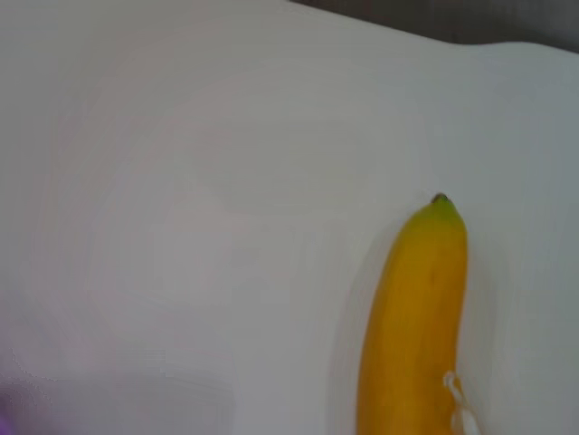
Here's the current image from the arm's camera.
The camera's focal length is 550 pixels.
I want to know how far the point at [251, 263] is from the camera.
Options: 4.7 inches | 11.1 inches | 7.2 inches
11.1 inches
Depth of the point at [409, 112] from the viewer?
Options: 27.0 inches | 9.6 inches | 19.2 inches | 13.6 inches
13.6 inches
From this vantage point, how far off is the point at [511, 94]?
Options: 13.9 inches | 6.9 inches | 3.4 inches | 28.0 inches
13.9 inches
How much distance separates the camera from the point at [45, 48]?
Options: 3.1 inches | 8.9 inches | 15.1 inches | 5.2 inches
15.1 inches
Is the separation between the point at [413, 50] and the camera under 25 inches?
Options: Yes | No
Yes
